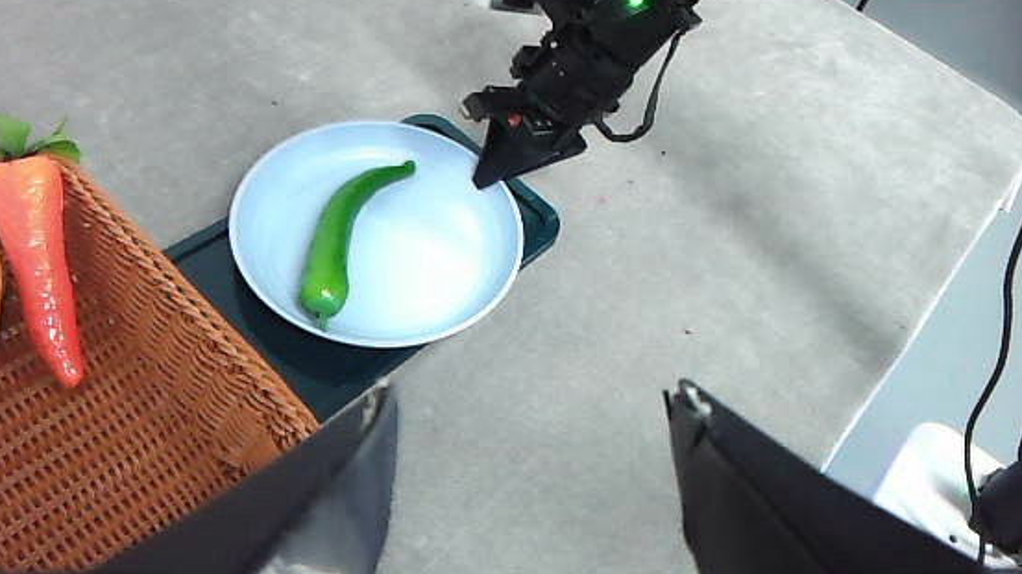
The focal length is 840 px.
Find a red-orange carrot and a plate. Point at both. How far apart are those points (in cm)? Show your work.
Red-orange carrot: at (24, 189), depth ≈ 48.5 cm
Plate: at (435, 240), depth ≈ 62.0 cm
Difference in the image plane ≈ 22.1 cm
Depth difference = 62.0 − 48.5 = 13.5 cm
Straight-line distance = √(difference in the image plane² + depth difference²) = √(22.1² + 13.5²) = 25.9 cm
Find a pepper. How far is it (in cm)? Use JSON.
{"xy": [324, 277], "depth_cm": 55.4}
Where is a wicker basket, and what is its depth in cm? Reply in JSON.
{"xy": [52, 475], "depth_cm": 45.4}
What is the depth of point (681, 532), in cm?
52.3
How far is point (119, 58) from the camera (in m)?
0.669
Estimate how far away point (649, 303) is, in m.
0.629
